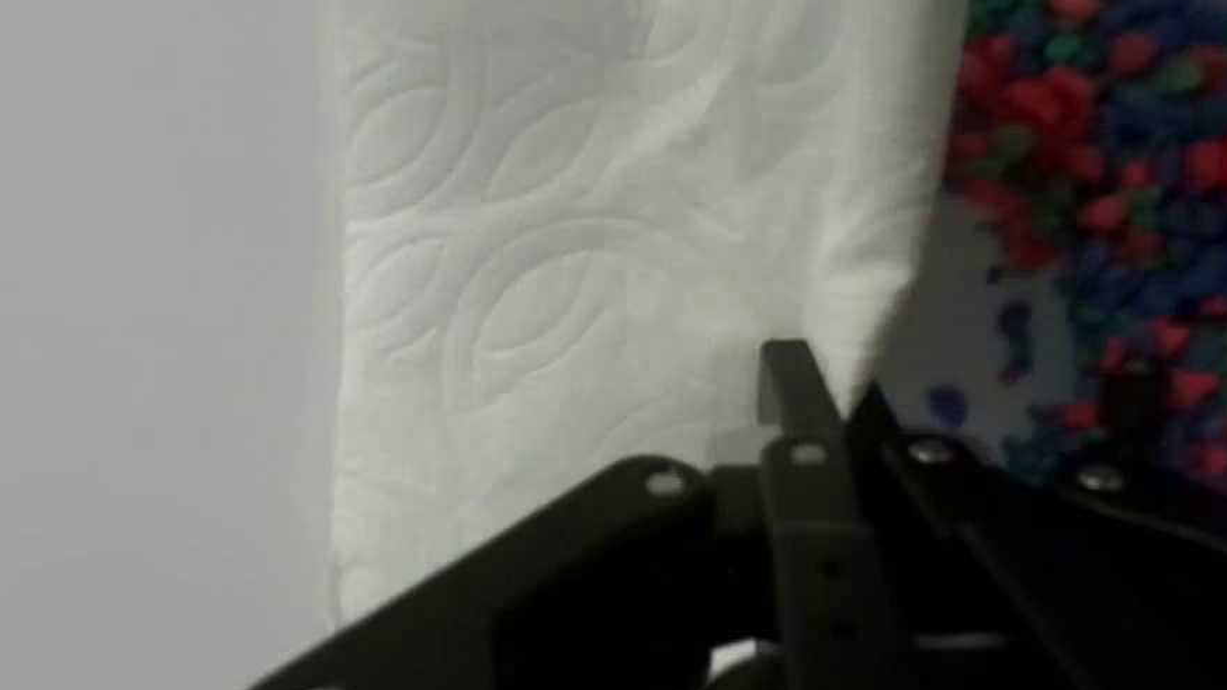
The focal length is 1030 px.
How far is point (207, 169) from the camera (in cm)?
19.6
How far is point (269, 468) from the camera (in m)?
0.215
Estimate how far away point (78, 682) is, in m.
0.245
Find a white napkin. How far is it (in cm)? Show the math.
Position in the image: (643, 72)
Edge pixels: (346, 253), (919, 253)
Size in the image = 919 - 346 = 573 px
Real size ≈ 8.9 cm
Distance = focal length · real size / size in the image = 1030 · 8.9 / 573 = 16.0 cm
